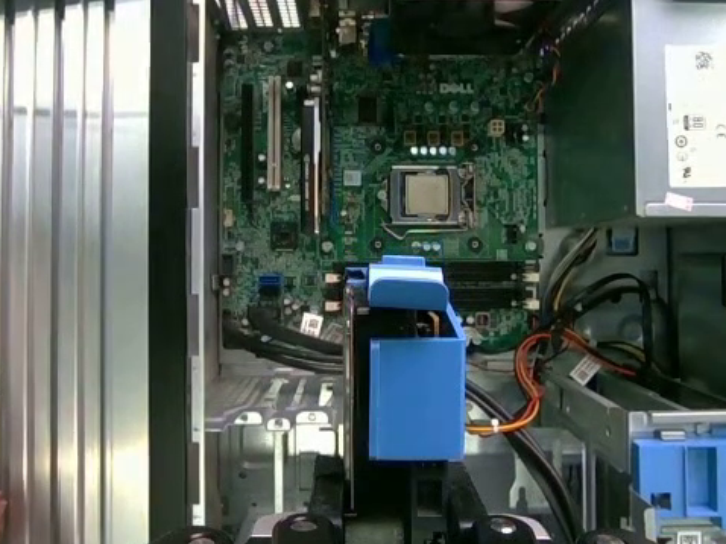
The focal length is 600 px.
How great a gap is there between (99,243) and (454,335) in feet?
1.366

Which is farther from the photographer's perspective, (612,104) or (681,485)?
(612,104)

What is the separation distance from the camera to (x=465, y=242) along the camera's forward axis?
46.1cm

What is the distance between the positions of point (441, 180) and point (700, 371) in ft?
0.763

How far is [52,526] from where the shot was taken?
1.568 feet

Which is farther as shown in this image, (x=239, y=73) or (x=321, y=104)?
(x=239, y=73)

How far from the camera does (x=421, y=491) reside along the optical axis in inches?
5.07

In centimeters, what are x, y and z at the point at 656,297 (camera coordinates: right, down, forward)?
(23.0, 1.9, 47.2)

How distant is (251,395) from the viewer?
0.383m

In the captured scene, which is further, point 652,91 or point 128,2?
point 128,2

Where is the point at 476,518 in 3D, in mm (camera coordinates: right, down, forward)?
(22, 47, 117)

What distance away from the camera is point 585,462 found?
377mm

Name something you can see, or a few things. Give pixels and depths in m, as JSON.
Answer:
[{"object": "bare blue bracket", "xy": [710, 470], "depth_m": 0.318}]

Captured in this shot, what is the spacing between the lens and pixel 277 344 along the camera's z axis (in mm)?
403

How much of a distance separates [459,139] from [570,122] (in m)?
0.081

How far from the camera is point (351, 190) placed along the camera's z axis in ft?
1.503

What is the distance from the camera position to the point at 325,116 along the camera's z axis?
39.3 cm

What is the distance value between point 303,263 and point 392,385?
0.342 meters
